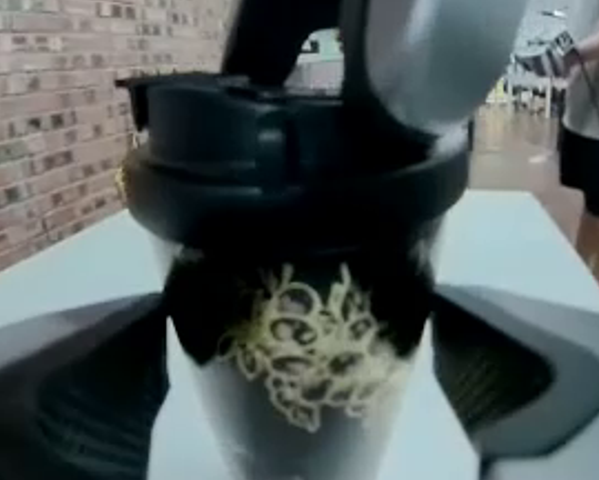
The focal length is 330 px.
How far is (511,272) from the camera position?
1.026 ft

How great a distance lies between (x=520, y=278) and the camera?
0.991ft

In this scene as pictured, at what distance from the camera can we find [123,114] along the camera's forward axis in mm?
1020

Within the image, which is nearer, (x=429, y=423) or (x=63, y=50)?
(x=429, y=423)

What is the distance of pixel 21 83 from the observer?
66.4 centimetres

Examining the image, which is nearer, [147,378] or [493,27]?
[493,27]

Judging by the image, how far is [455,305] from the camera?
0.082m

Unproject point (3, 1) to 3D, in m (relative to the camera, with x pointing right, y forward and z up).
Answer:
(-0.787, 0.524, 0.551)

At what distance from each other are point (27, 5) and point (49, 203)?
58.2cm

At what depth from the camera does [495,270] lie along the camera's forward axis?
32.0 centimetres

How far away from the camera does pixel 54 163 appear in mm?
837

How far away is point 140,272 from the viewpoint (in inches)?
13.45

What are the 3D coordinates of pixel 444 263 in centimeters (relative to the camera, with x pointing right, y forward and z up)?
(14.7, 33.9, -2.9)

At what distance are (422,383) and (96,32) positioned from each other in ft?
3.931

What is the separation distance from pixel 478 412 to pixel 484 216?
39.7cm

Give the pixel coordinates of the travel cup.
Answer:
(307, 343)

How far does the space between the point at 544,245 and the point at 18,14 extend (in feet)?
3.971
